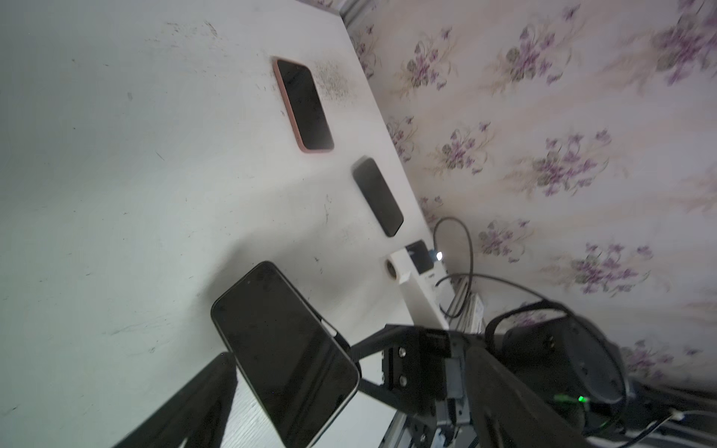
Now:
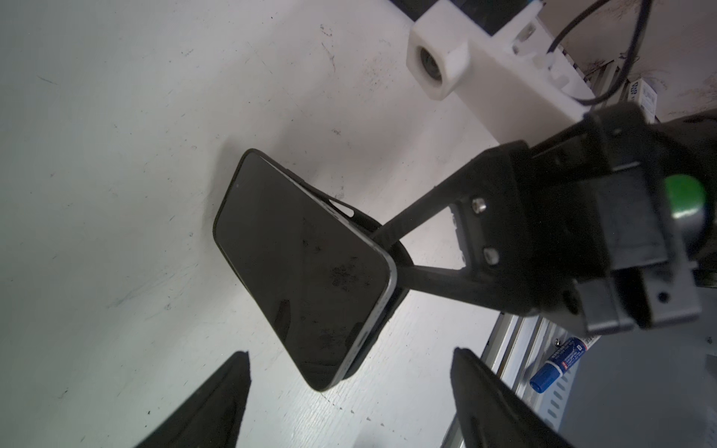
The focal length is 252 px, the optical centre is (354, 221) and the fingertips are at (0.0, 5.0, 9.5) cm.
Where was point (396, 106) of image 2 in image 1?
[354, 258]
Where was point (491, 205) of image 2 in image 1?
[408, 354]
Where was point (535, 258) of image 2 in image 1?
[421, 387]
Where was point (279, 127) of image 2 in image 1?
[285, 243]
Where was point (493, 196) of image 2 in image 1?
[409, 350]
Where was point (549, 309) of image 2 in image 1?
[423, 414]
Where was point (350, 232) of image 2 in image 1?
[337, 348]
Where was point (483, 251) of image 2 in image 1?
[400, 377]
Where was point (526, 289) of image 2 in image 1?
[415, 402]
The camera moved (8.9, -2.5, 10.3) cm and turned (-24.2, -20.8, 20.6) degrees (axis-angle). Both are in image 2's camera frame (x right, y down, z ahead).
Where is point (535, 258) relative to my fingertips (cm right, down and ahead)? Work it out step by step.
Same point in image 1: (421, 387)
Lens distortion: small, but non-square pixels can throw off triangulation
Estimated depth ~ 10.0 cm
Right of the camera = (x - centre x) * depth / focal length = (535 - 354) * 10.0 / 252 = 7.2 cm
Down from the camera = (y - centre y) * depth / focal length = (258 - 221) * 10.0 / 252 = 1.5 cm
Offset = (right, down, depth) - fingertips = (7.2, 1.5, 10.0) - (0.0, 5.0, 9.5) = (7.2, -3.5, 0.5) cm
Between the fingers? no
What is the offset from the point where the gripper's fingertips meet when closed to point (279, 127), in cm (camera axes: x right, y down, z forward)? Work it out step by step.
Same point in image 1: (285, 243)
Lens distortion: small
Corrected for the turn = (285, 243) rotated by (24.2, 20.8, -20.6) degrees = (369, 142)
Parallax in x = 369 - 279 = 90 px
Pixels from centre = 369 - 354 = 15 px
Depth = (focal length * move right - pixels from centre * move ahead) / parallax = (252 * 8.9 - 15 * 10.3) / 90 = (2242.8 - 154.5) / 90 = 2088.3 / 90 = 23.2 cm
Right of the camera ~ -6.8 cm
Down from the camera ~ -8.1 cm
Offset = (right, down, depth) - fingertips = (-6.8, -8.1, 23.2) - (0.0, 5.0, 9.5) = (-6.8, -13.1, 13.7) cm
Between the fingers? no
